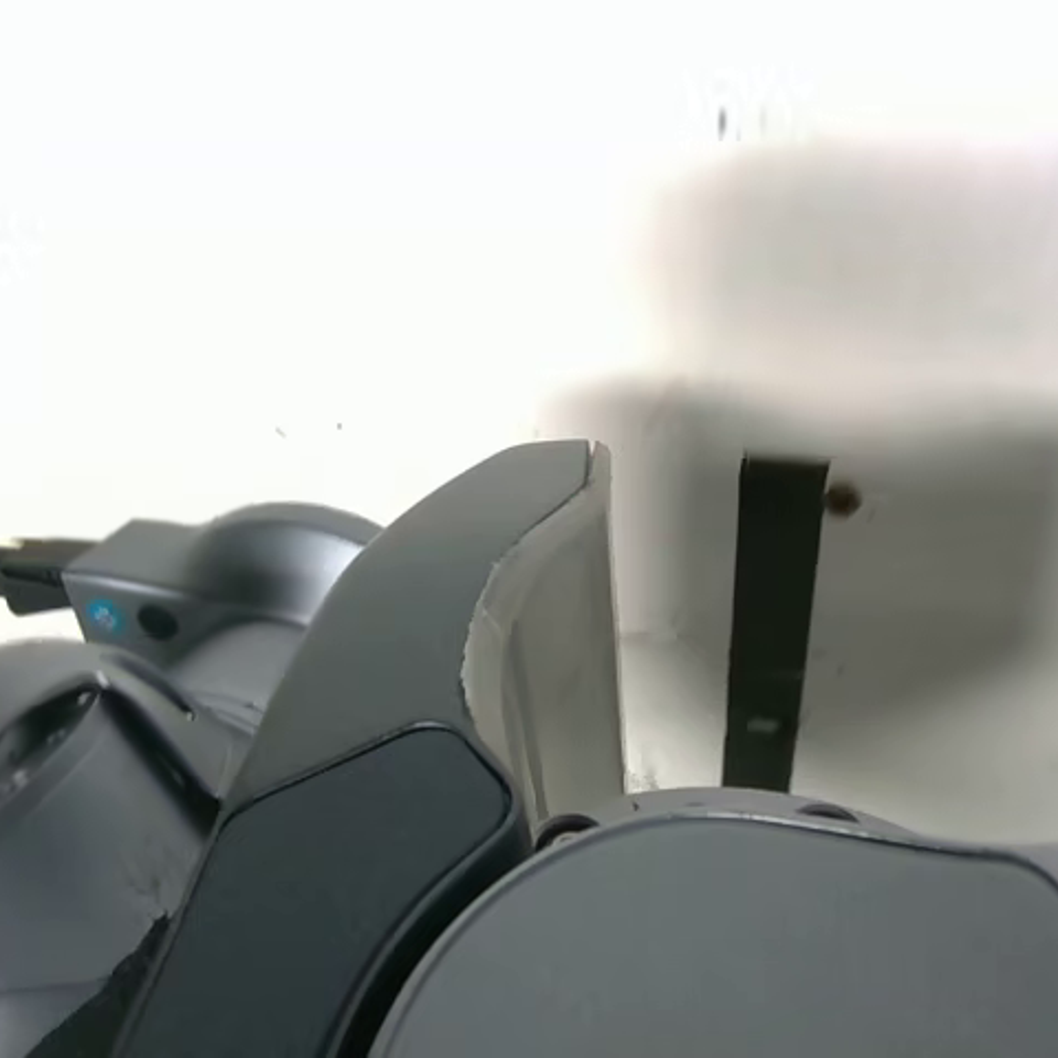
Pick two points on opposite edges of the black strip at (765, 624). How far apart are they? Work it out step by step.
Actual size ≈ 2.0 cm
Opposite edges: (732, 622), (809, 627)
Apparent size = sqrt((809 - 732)^2 + (627 - 622)^2) = 77 px
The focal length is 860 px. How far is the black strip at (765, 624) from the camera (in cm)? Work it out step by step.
Depth = focal length * actual size / apparent size = 860 * 2.0 / 77 = 22.3 cm
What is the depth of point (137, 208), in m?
0.199
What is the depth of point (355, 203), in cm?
18.9
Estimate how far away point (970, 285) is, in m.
0.174
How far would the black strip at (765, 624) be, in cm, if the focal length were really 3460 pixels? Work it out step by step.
Depth = focal length * actual size / apparent size = 3460 * 2.0 / 77 = 89.9 cm
